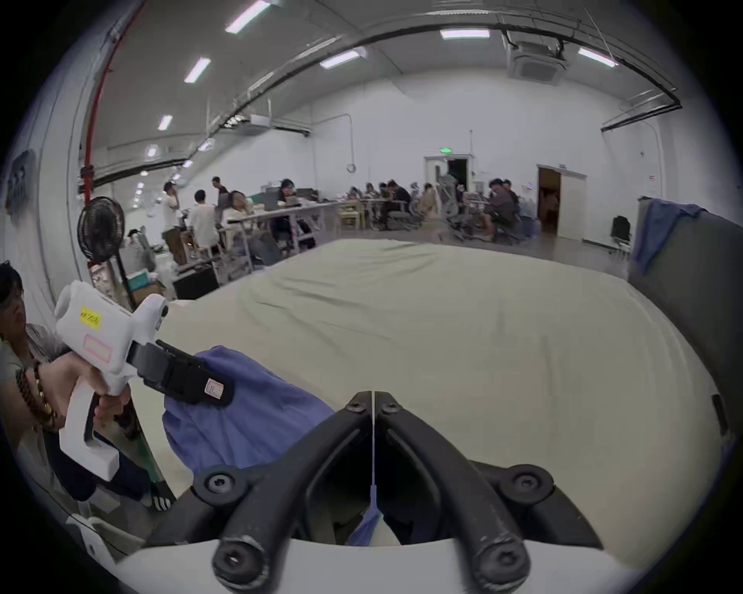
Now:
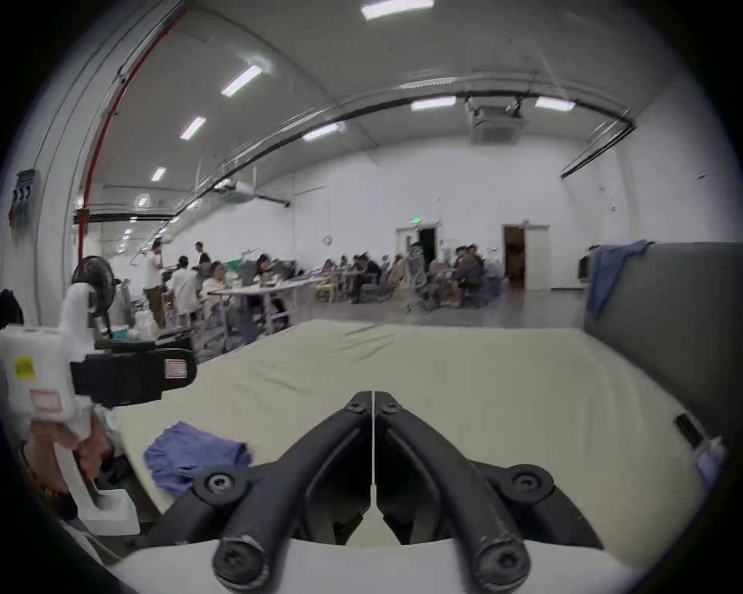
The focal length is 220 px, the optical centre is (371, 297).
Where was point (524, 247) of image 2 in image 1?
[559, 192]
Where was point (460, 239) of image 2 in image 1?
[494, 173]
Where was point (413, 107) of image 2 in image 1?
[444, 35]
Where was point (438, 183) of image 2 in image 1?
[471, 114]
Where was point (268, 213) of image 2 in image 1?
[287, 143]
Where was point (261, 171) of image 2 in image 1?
[276, 102]
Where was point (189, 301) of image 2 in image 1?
[209, 235]
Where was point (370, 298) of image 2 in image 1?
[398, 226]
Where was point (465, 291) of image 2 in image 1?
[498, 227]
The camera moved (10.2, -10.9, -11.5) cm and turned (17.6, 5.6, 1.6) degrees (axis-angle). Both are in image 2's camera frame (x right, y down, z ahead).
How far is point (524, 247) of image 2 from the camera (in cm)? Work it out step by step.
In image 1: (559, 192)
Lens distortion: too large to triangulate
Estimated depth ≈ 578.7 cm
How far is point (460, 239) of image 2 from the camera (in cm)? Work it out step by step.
In image 1: (494, 173)
Lens distortion: too large to triangulate
Estimated depth ≈ 652.3 cm
